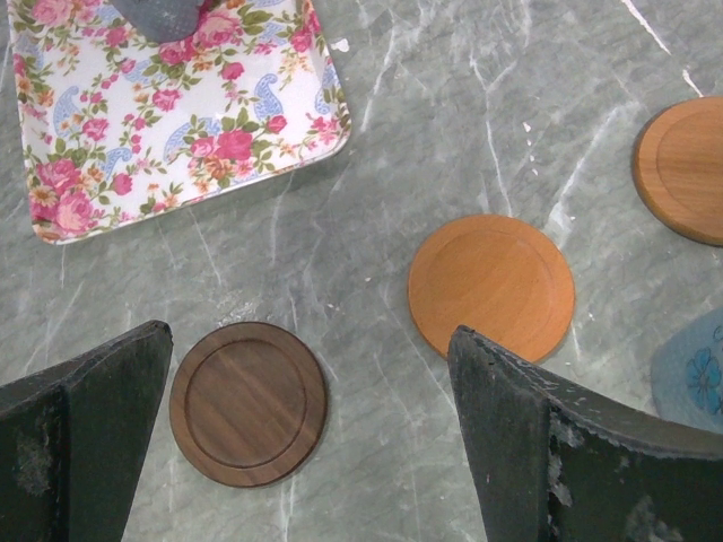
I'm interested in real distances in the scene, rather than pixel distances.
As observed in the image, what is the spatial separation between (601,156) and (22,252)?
374 millimetres

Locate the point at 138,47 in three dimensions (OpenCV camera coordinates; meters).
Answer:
(-0.162, -0.162, 0.341)

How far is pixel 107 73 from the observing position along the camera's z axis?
33.7cm

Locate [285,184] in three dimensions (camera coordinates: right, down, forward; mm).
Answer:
(-49, -55, 309)

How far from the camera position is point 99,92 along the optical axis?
1.093 ft

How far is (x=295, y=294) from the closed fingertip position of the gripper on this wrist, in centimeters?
14.3

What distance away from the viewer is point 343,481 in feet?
0.851

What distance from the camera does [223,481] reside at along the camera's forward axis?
0.837 ft

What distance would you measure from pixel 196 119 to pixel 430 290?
19.4cm

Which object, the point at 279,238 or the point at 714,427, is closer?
the point at 714,427

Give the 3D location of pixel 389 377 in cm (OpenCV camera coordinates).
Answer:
(1.5, 5.9, 27.3)

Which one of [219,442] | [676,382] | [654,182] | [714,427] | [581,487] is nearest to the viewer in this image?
[581,487]

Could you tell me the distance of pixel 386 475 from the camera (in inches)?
10.21

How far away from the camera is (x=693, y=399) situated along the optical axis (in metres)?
0.211

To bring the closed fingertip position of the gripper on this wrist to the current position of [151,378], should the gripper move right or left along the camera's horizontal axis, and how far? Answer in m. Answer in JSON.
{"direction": "left", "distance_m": 0.041}

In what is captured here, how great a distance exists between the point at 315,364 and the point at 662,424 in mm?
206

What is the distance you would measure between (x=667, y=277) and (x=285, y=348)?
21.5 centimetres

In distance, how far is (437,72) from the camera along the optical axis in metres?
0.324

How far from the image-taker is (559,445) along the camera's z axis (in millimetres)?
80

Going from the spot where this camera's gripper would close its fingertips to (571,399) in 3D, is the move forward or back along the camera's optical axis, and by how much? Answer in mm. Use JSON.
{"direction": "back", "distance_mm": 58}

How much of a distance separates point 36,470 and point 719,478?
9.6cm

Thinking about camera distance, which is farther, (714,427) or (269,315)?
(269,315)

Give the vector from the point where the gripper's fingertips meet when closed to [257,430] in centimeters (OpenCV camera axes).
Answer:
(-4.1, 6.9, 11.5)

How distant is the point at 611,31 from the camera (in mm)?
324

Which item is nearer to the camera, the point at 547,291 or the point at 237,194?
the point at 547,291

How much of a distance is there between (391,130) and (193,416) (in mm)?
211

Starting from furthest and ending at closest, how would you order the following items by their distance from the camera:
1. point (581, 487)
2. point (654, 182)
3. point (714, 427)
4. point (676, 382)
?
point (654, 182)
point (676, 382)
point (714, 427)
point (581, 487)
